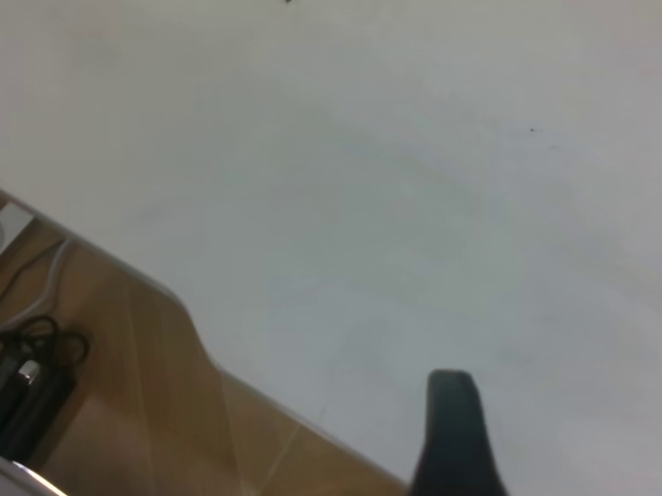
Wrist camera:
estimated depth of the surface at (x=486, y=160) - 49.5 centimeters.
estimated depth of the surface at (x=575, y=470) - 40.7 centimeters.
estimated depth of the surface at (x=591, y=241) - 47.0 centimeters.
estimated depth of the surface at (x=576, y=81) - 52.7 centimeters.
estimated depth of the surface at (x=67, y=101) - 50.4 centimeters.
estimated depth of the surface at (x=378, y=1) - 55.4 centimeters.
